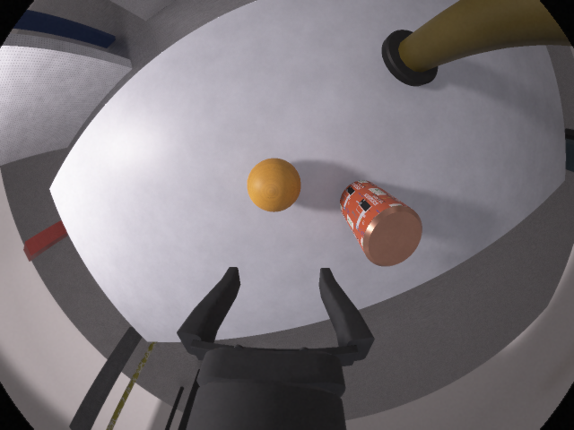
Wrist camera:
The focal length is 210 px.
Query: Tell me which of point (246, 283) and the can near (380, 223) is more distant from the lens. Use a full sentence.
Result: Ranking point (246, 283) and the can near (380, 223) by depth, the farther comes out as point (246, 283).
Query: Guess how far the ball near (273, 184) is from the lens. Use a full sentence.
Result: Looking through the camera, the ball near (273, 184) is about 22.0 cm away.
Query: Which has the larger depth value, point (256, 88) or point (425, 229)? Use a full sentence.
Result: Comparing point (425, 229) and point (256, 88), the more distant object is point (425, 229).
Query: Depth reading at point (446, 97)? Use a full sentence.
Result: The distance from the camera to point (446, 97) comes out to 22.0 cm.
Query: Let me know the depth of point (377, 47). Tell me briefly.
Result: From the lens, point (377, 47) is about 20.5 cm away.
Query: How much larger is the depth of point (412, 266) than that of point (376, 14)? Use a full sentence.
Result: The front-to-back separation from point (376, 14) back to point (412, 266) is 14.7 cm.
